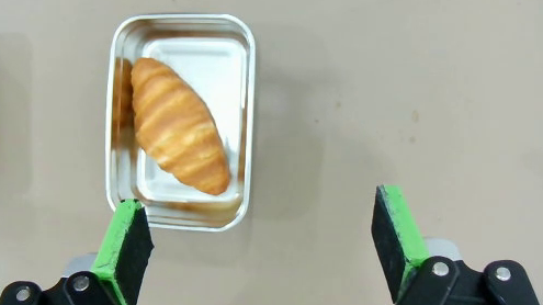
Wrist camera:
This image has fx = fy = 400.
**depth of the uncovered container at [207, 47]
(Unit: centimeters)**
38.5 centimeters

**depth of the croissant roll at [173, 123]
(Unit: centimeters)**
34.8 centimeters

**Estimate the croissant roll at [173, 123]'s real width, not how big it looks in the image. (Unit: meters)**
0.068 meters

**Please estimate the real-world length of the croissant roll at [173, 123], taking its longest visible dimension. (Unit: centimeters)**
13.5 centimeters

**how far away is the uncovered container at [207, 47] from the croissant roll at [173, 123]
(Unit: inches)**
3.4 inches

